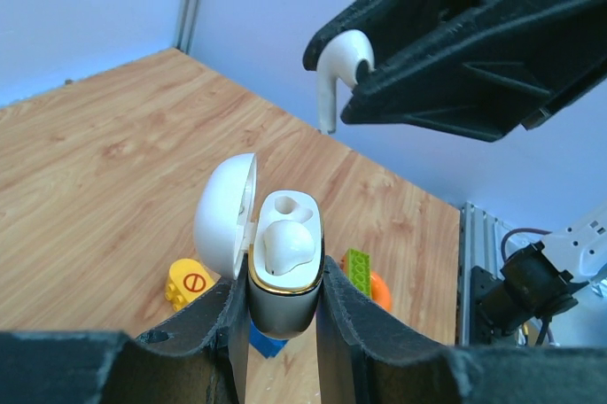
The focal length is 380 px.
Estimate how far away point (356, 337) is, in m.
0.077
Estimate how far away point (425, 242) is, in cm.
67.2
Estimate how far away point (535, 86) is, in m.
0.130
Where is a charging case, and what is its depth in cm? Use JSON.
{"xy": [281, 241], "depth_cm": 10.9}
